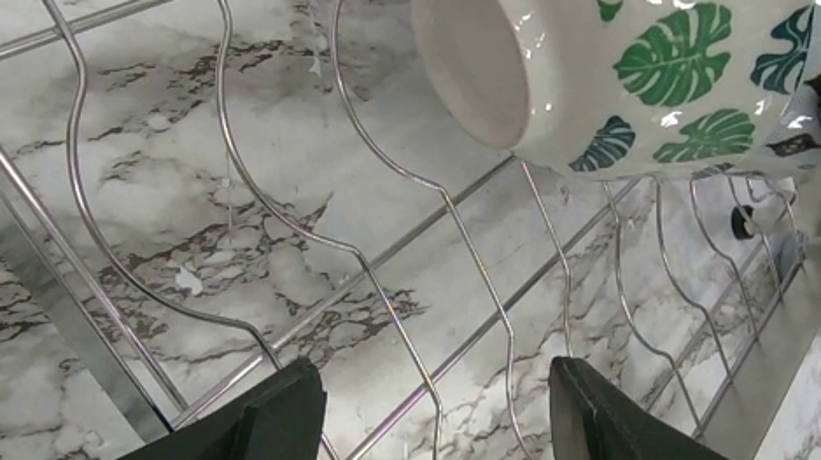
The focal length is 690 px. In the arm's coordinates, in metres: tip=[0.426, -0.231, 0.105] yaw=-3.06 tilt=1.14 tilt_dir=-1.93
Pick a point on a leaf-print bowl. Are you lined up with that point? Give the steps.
Leaf-print bowl: pixel (613, 7)
Where the gripper would land if lowered vertically: (245, 365)
Offset right in the image ≈ 0.023 m
Offset up in the image ≈ 0.078 m
Image right, in the arm's axes = (cos(yaw), sin(yaw)) = (cos(-3.06), sin(-3.06)) = (-0.997, -0.082)
Image up, in the arm's axes = (-sin(yaw), cos(yaw)) = (0.082, -0.997)
Move = offset right × image right + offset up × image up = 0.023 × (-0.997, -0.082) + 0.078 × (0.082, -0.997) = (-0.017, -0.080) m
Goal = tip + move = (0.426, -0.231) + (-0.017, -0.080) = (0.409, -0.311) m
Distance to move = √((-0.017)² + (-0.080)²) = 0.082 m
Lined up (within 0.02 m)? 0.082 ≥ 0.02, so no
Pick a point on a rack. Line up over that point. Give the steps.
Rack: pixel (645, 233)
Where the gripper would land if lowered vertically: (245, 365)
Offset right in the image ≈ 0.229 m
Offset up in the image ≈ 0.067 m
Image right, in the arm's axes = (cos(yaw), sin(yaw)) = (cos(-3.06), sin(-3.06)) = (-0.997, -0.082)
Image up, in the arm's axes = (-sin(yaw), cos(yaw)) = (0.082, -0.997)
Move = offset right × image right + offset up × image up = 0.229 × (-0.997, -0.082) + 0.067 × (0.082, -0.997) = (-0.223, -0.086) m
Goal = tip + move = (0.426, -0.231) + (-0.223, -0.086) = (0.203, -0.317) m
Distance to move = √((-0.223)² + (-0.086)²) = 0.239 m
Lined up before the move (within 0.02 m)? 0.239 ≥ 0.02, so no
